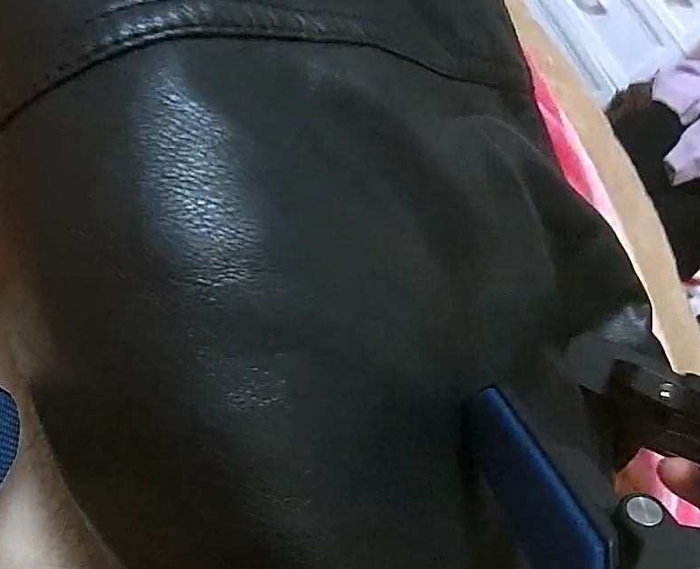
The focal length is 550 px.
Q: How far is the black leather jacket located at (240, 137) from me, looking through this camera?
A: 8.4 centimetres
Q: The point at (109, 259) or the point at (638, 131), farther from camera?
A: The point at (638, 131)
Q: The point at (665, 125): more than 180 centimetres from the lens or not? Answer yes or no.
A: No
Q: Which is nearest the camera out of the point at (586, 51) and the point at (153, 111)?
A: The point at (153, 111)
Q: ok so the point at (581, 485) and the point at (619, 112), which one is further away from the camera in this shot
A: The point at (619, 112)
Q: how far the point at (586, 51) from the black leather jacket located at (240, 137)
A: 133.7 centimetres
